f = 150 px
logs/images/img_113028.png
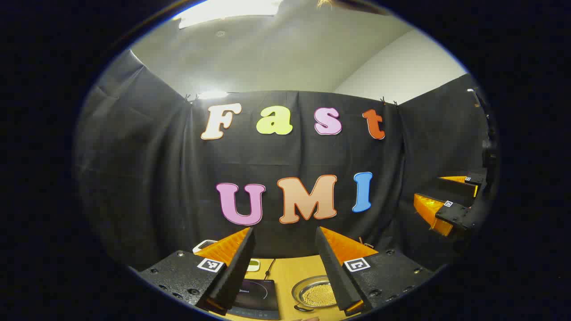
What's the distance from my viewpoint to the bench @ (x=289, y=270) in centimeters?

About 58.9 cm.

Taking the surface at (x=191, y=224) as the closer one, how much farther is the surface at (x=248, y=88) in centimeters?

About 119.5 cm.

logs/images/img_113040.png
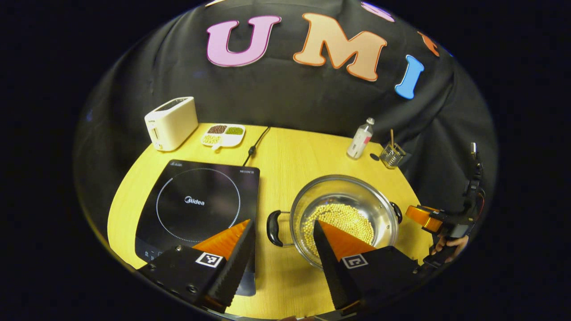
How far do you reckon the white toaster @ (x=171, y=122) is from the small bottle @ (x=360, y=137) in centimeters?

About 64.5 cm.

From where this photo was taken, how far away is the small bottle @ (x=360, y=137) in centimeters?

About 44.8 cm.

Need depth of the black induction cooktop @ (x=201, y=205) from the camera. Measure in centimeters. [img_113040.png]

About 23.7 cm.

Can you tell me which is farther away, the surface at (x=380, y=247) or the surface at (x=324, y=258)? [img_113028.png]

The surface at (x=380, y=247).

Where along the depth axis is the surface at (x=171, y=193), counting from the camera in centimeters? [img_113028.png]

About 68.4 cm.

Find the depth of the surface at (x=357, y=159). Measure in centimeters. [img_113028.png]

About 79.5 cm.

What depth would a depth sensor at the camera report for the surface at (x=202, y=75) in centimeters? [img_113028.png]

About 142.2 cm.

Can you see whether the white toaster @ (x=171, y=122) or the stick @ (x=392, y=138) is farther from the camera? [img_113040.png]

The stick.

